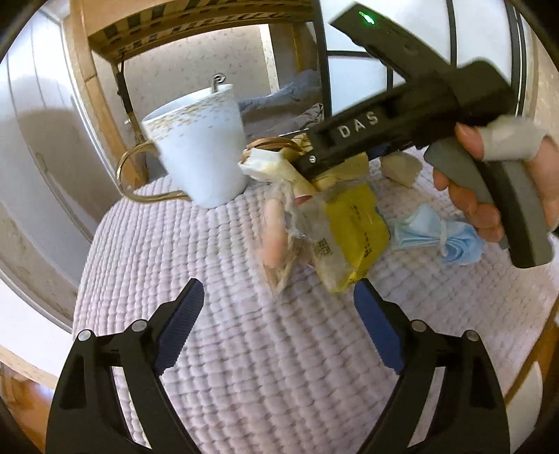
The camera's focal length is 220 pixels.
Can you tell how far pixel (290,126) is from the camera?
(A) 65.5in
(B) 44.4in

B

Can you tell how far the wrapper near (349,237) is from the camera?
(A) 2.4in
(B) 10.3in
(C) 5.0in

C

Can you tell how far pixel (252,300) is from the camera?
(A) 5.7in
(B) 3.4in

A

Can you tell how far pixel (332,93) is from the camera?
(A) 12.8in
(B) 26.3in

B

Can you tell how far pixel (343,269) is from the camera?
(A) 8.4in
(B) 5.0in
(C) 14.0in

B

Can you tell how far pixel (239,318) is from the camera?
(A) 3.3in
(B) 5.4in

B

